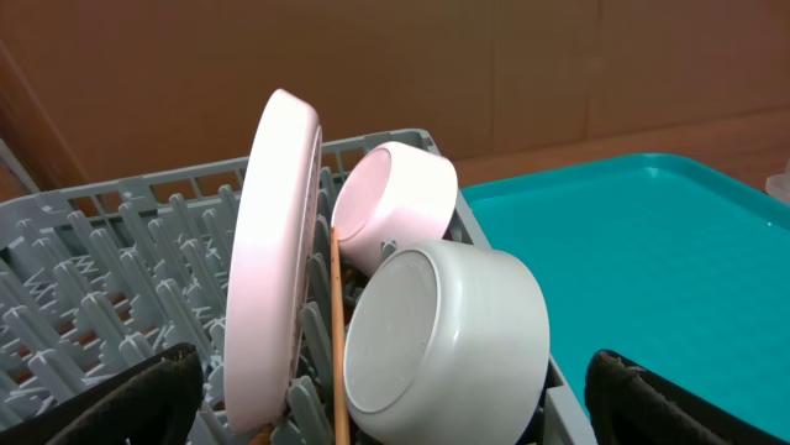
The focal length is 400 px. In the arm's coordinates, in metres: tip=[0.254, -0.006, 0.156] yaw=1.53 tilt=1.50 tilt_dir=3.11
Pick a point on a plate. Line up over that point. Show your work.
Plate: at (278, 247)
Going straight down, the gripper lands: below the picture
Offset right in the picture ≈ -0.046 m
Offset up in the picture ≈ 0.063 m
Picture right, in the arm's axes = (cos(yaw), sin(yaw)) = (cos(1.53), sin(1.53)) = (0.041, 0.999)
Picture up, in the arm's axes = (-sin(yaw), cos(yaw)) = (-0.999, 0.041)
Move = offset right × picture right + offset up × picture up = -0.046 × (0.041, 0.999) + 0.063 × (-0.999, 0.041) = (-0.065, -0.043) m
New position = tip + move = (0.254, -0.006) + (-0.065, -0.043) = (0.189, -0.049) m
Distance to move = √((-0.065)² + (-0.043)²) = 0.078 m
Lined up before the move (within 0.02 m)? 0.078 ≥ 0.02, so no
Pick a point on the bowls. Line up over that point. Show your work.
Bowls: at (394, 197)
Going straight down, the gripper lands: below the picture
Offset right in the picture ≈ -0.008 m
Offset up in the picture ≈ 0.184 m
Picture right, in the arm's axes = (cos(yaw), sin(yaw)) = (cos(1.53), sin(1.53)) = (0.041, 0.999)
Picture up, in the arm's axes = (-sin(yaw), cos(yaw)) = (-0.999, 0.041)
Move = offset right × picture right + offset up × picture up = -0.008 × (0.041, 0.999) + 0.184 × (-0.999, 0.041) = (-0.184, 0.000) m
New position = tip + move = (0.254, -0.006) + (-0.184, 0.000) = (0.070, -0.006) m
Distance to move = √((-0.184)² + 0.000²) = 0.184 m
Lined up before the move (within 0.02 m)? 0.184 ≥ 0.02, so no
